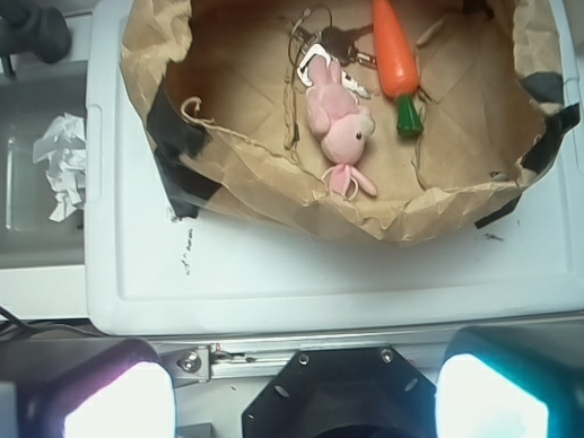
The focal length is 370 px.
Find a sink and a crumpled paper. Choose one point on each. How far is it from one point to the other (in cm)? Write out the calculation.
Sink: at (5, 236), depth ≈ 33.8 cm
Crumpled paper: at (63, 161), depth ≈ 32.2 cm
Offset across the image ≈ 9.7 cm
Depth offset = 33.8 − 32.2 = 1.6 cm
Total distance = √(offset across the image² + depth offset²) = √(9.7² + 1.6²) = 9.8 cm
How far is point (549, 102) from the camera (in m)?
0.179
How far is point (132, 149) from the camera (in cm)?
30.1
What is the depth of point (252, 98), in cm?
29.4
